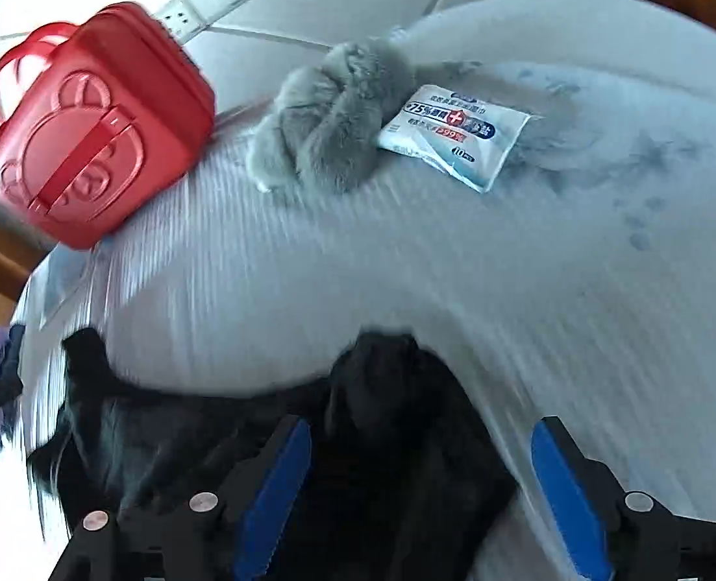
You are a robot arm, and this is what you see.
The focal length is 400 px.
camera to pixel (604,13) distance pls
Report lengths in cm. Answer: 29.0cm
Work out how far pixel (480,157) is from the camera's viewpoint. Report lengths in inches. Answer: 9.7in
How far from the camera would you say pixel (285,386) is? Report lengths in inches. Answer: 10.0in
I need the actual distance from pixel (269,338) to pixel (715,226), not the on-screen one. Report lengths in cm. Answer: 31.0cm
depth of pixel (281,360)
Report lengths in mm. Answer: 267mm
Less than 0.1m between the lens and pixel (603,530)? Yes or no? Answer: yes
